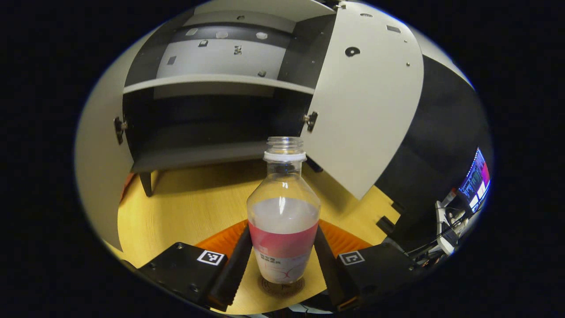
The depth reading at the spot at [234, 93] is 42 centimetres.
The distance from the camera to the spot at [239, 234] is 11 centimetres.
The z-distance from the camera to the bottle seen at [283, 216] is 9 centimetres.
